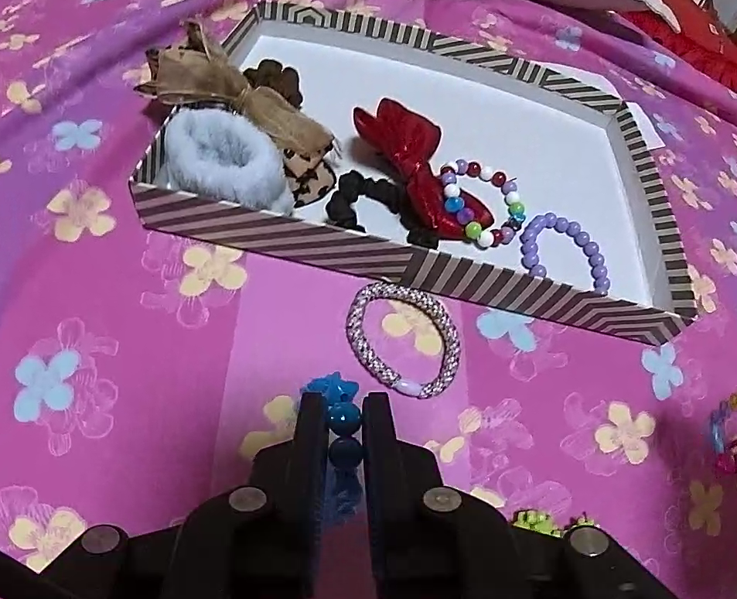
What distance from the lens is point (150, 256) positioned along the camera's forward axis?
0.777ft

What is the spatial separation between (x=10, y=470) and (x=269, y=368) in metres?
0.14

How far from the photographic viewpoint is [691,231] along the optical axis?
0.34 metres

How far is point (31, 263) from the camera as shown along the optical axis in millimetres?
216

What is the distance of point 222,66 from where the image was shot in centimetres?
24.4

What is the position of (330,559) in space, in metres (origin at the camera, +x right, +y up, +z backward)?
(-0.015, -0.110, -0.180)

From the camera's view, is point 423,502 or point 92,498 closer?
point 423,502

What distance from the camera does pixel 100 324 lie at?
21.1 centimetres

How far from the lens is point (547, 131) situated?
0.36 metres

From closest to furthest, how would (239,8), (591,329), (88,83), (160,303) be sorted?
1. (160,303)
2. (591,329)
3. (88,83)
4. (239,8)

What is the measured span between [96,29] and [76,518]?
0.42 metres

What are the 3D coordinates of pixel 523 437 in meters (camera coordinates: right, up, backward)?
(0.078, -0.070, -0.224)

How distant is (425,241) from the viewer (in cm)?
26.3

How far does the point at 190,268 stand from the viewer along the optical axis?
23.8 centimetres

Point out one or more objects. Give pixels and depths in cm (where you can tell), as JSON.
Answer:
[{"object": "multicoloured bead bracelet", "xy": [482, 203]}, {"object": "blue bead bracelet", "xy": [345, 439]}, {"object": "lilac bead bracelet", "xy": [564, 250]}, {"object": "red bow", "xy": [409, 153], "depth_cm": 27.6}, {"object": "striped box lid", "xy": [401, 273], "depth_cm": 24.3}, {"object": "pink beaded bracelet", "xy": [405, 339]}]

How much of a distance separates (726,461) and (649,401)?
0.265 feet

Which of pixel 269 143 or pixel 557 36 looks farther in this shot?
pixel 557 36

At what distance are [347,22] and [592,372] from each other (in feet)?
1.05
